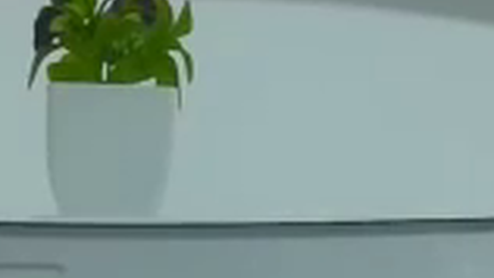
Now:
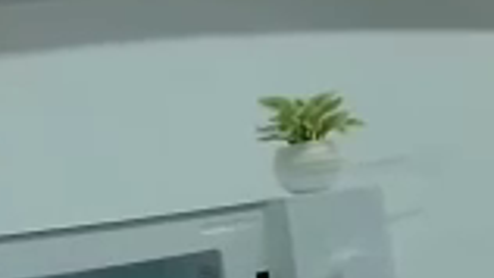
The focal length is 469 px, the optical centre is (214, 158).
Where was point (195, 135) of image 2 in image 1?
[348, 120]
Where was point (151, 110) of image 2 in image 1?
[300, 82]
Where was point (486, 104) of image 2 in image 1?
out of view
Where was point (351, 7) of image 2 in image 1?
out of view
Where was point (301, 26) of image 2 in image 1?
[467, 13]
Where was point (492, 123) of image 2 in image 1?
out of view
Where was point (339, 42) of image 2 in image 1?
out of view
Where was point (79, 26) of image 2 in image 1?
out of view
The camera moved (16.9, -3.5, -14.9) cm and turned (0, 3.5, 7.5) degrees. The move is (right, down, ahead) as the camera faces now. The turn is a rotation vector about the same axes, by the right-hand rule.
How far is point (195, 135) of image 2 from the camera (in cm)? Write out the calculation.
In image 1: (348, 120)
Lens distortion: small
Without the rotation = (348, 120) rotated by (0, -3.5, -7.5) degrees = (312, 106)
Parallax in x = 312 - 195 = 117 px
Pixels from centre = 312 - 214 = 98 px
Depth = (focal length * move right - pixels from centre * move ahead) / parallax = (469 * 16.9 - 98 * (-14.9)) / 117 = (7926.1 - (-1460.2)) / 117 = 9386.3 / 117 = 80.2 cm
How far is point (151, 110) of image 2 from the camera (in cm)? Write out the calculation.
In image 1: (300, 82)
Lens distortion: small
Without the rotation = (300, 82) rotated by (0, -3.5, -7.5) degrees = (260, 74)
Parallax in x = 260 - 151 = 109 px
Pixels from centre = 260 - 214 = 46 px
Depth = (focal length * move right - pixels from centre * move ahead) / parallax = (469 * 16.9 - 46 * (-14.9)) / 109 = (7926.1 - (-685.4)) / 109 = 8611.5 / 109 = 79.0 cm
